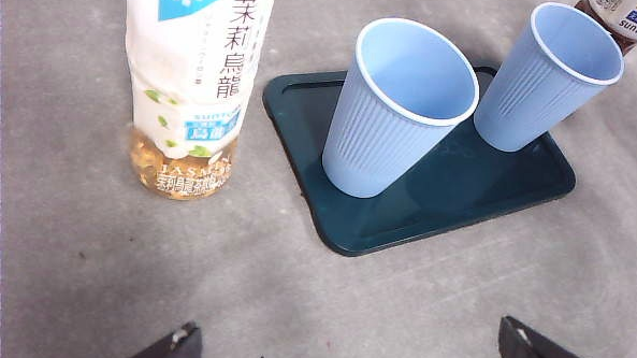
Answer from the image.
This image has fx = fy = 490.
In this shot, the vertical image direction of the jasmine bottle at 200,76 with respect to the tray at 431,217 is up.
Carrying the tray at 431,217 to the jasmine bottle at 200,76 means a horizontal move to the left in the frame.
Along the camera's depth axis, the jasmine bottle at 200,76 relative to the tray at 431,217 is closer.
